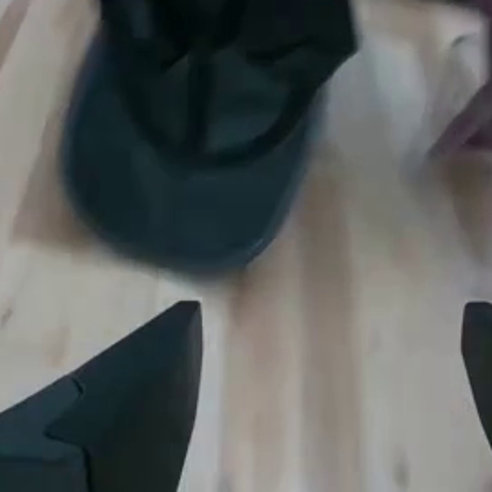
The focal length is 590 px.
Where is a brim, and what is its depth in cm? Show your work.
Position in the image: (188, 215)
Endpoints: (67, 130), (295, 195)
Size in the image = √((295 − 67)² + (195 − 130)²) = 237 px
Physical size ≈ 14.0 cm
Depth = focal length × physical size / size in the image = 590 × 14.0 / 237 = 34.9 cm
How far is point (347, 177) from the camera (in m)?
0.456
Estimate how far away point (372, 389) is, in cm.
35.2
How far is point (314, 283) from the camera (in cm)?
38.8
